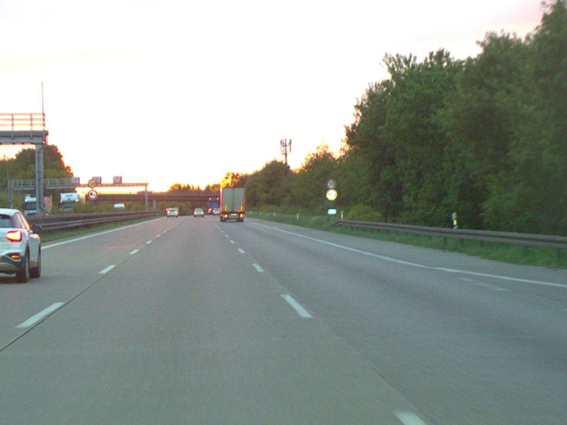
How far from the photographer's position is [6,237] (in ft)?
106

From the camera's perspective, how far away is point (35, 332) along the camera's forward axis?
70.5 feet

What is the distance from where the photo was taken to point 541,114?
230 ft

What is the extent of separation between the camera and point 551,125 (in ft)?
236

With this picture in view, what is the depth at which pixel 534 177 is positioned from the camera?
2811 inches

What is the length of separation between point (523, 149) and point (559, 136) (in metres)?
10.2

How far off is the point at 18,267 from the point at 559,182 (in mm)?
41487

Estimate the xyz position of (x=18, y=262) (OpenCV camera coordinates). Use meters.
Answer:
(-4.93, 0.91, 32.52)

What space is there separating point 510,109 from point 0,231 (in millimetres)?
48459

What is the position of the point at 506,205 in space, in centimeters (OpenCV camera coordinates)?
(912, -30, 7241)

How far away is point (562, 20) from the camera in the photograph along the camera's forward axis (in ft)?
196

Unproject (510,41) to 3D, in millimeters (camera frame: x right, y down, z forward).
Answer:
(10284, -7714, 80203)

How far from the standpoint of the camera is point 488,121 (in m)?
78.4

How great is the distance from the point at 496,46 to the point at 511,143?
437 centimetres

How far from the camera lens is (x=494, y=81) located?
79.5 meters

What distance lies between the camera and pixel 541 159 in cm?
7002
